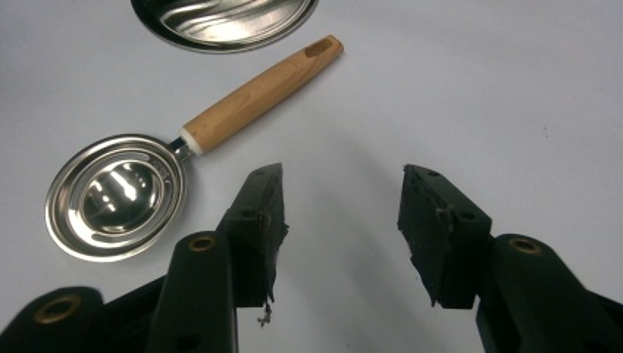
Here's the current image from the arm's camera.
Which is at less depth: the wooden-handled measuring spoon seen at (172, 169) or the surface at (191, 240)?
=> The surface at (191, 240), by the look of it.
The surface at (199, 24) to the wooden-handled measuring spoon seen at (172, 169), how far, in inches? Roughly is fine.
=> Close to 5 in.
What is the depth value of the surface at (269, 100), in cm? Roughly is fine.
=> It's 20 cm away.
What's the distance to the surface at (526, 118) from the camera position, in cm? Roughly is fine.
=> Maybe 21 cm.
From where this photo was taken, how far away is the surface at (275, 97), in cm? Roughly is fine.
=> Somewhere near 20 cm.
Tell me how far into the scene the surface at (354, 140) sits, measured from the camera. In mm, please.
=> Its depth is about 203 mm.
